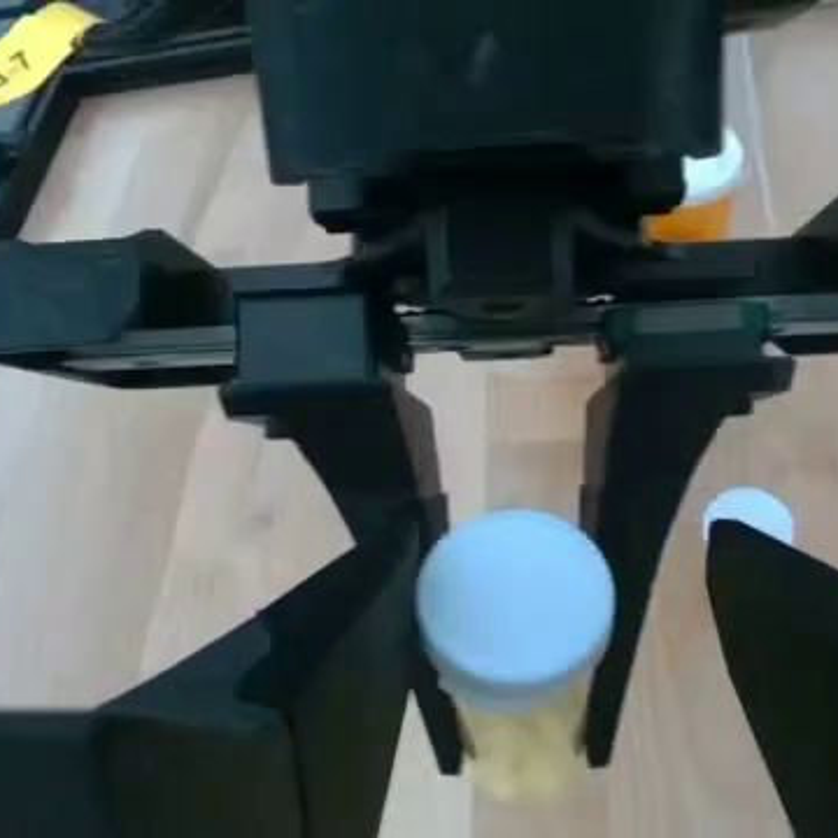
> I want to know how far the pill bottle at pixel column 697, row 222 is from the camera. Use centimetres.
I'd say 29.3 centimetres.
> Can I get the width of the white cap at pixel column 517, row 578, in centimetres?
2.5 centimetres wide.
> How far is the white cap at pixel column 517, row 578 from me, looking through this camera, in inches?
Estimated at 3.9 inches.
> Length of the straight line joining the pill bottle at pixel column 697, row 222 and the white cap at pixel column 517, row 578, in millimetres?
231 millimetres or so.
